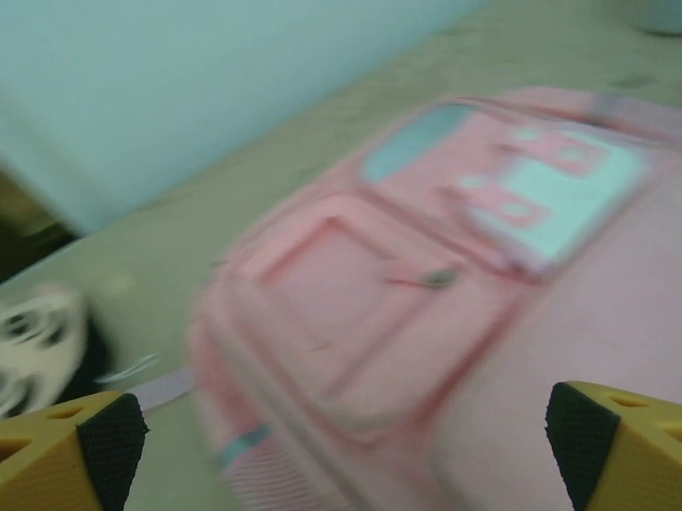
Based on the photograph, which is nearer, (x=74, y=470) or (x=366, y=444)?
(x=74, y=470)

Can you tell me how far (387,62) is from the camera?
1.844 ft

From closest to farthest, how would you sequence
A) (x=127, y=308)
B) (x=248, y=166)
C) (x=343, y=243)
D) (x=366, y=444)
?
(x=366, y=444), (x=343, y=243), (x=127, y=308), (x=248, y=166)

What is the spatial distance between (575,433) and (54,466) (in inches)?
3.75

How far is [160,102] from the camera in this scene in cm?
52.0

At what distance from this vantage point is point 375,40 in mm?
580

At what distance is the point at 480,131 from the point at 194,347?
0.256 m

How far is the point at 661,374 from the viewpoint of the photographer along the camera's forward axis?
0.563ft

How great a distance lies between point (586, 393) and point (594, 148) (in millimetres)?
240

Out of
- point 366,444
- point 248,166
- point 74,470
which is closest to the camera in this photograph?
point 74,470

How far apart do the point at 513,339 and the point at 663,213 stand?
0.355 ft

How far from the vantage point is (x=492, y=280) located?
0.730ft

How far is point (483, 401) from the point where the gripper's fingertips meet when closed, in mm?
119

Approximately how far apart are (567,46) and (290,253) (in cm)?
41.5

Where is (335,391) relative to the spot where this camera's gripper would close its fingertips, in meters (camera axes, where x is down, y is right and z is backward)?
(0.033, -0.003, -0.115)

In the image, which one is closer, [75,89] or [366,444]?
[366,444]

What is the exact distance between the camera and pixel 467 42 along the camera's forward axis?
53.5cm

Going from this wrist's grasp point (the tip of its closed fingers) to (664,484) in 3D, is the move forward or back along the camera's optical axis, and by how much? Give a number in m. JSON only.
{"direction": "back", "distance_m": 0.031}

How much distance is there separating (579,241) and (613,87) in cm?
27.6

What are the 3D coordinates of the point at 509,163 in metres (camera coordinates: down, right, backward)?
(-0.062, 0.116, -0.278)

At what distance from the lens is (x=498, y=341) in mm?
202

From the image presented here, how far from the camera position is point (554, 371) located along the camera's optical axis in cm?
18.6

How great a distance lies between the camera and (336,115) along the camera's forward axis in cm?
51.5

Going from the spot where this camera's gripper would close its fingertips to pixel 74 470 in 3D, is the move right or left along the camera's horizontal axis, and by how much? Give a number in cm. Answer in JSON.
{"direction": "left", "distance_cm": 4.8}

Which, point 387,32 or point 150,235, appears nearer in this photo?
point 150,235

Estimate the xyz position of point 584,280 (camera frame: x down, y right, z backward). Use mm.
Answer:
(13, 124, -208)

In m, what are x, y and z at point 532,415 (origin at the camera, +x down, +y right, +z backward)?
(0.069, 0.084, -0.178)
